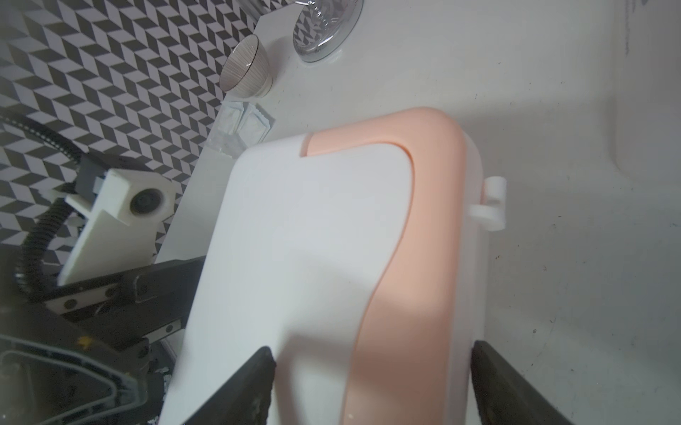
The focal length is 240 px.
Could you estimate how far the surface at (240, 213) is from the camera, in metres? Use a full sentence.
The distance between the lens and the surface at (240, 213) is 0.139 metres.

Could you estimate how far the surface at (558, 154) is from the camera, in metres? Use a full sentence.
The distance between the lens and the surface at (558, 154) is 0.204 metres.

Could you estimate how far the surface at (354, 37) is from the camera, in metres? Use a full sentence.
The distance between the lens and the surface at (354, 37) is 0.392 metres.

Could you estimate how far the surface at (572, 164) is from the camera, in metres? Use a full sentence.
The distance between the lens and the surface at (572, 164) is 0.197 metres.

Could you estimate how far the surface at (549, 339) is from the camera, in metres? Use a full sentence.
The distance between the lens and the surface at (549, 339) is 0.174 metres.

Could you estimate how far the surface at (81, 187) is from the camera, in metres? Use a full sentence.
The distance between the lens and the surface at (81, 187) is 0.148 metres.

